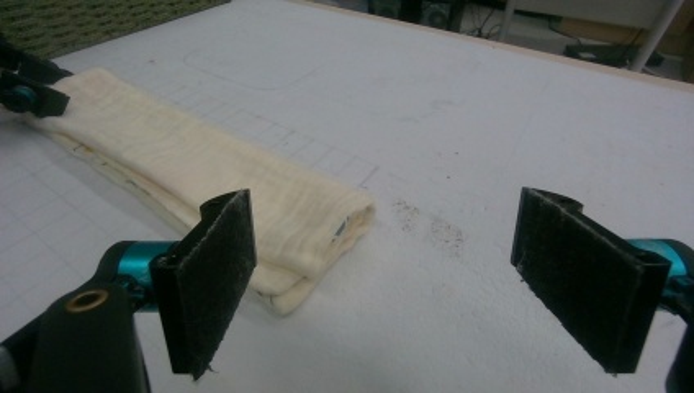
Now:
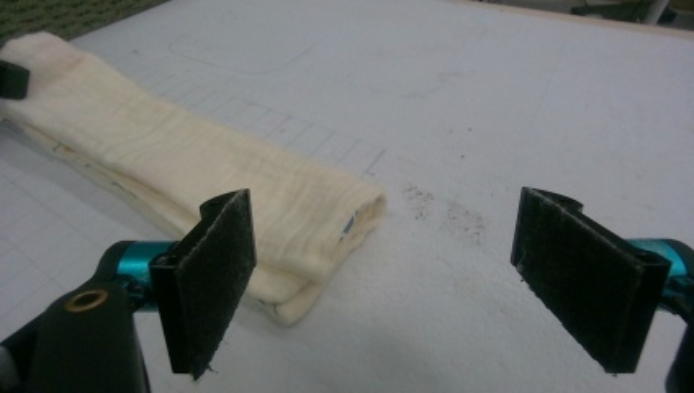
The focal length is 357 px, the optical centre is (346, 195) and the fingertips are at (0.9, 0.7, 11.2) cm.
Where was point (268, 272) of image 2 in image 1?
[266, 267]
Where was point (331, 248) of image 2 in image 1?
[324, 248]
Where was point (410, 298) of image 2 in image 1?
[392, 299]
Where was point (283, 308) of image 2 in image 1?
[279, 300]
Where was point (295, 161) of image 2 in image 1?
[296, 170]
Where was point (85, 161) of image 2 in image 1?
[103, 159]
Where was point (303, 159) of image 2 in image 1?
[303, 169]
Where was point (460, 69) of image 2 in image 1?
[452, 98]
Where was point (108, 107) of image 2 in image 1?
[129, 114]
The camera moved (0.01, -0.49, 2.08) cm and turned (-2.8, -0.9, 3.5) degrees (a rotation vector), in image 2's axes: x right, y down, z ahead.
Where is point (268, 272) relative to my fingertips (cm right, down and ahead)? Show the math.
In image 1: (266, 267)
Lens distortion: small
Without the rotation = (266, 267) rotated by (2.8, 0.9, -3.5) degrees = (277, 253)
Shift in y = 253 − 272 = -19 px
Pixels from centre = 253 − 195 = 58 px
Depth = (focal length × move down − pixels from centre × move ahead) / shift = (357 × (-0.49) − 58 × 2.08) / (-19) = (-174.93 − 120.64) / (-19) = -295.57 / (-19) = 15.6 cm
Right of the camera = (x − centre x) × depth / focal length = (268 − 346) × 15.6 / 357 = -3.4 cm
Down from the camera = (y − centre y) × depth / focal length = (272 − 195) × 15.6 / 357 = 3.4 cm
Offset = (right, down, depth) − fingertips = (-3.4, 3.4, 15.6) − (0.9, 0.7, 11.2) = (-4.3, 2.7, 4.4) cm
Is that point where the fingertips would close? no
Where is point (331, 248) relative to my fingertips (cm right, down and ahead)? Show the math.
In image 1: (324, 248)
Lens distortion: small
Without the rotation = (324, 248) rotated by (2.8, 0.9, -3.5) degrees = (332, 231)
Shift in y = 231 − 248 = -17 px
Pixels from centre = 231 − 195 = 36 px
Depth = (focal length × move down − pixels from centre × move ahead) / shift = (357 × (-0.49) − 36 × 2.08) / (-17) = (-174.93 − 74.88) / (-17) = -249.81 / (-17) = 14.7 cm
Right of the camera = (x − centre x) × depth / focal length = (331 − 346) × 14.7 / 357 = -0.6 cm
Down from the camera = (y − centre y) × depth / focal length = (248 − 195) × 14.7 / 357 = 2.2 cm
Offset = (right, down, depth) − fingertips = (-0.6, 2.2, 14.7) − (0.9, 0.7, 11.2) = (-1.5, 1.5, 3.5) cm
Is that point where the fingertips would close? no
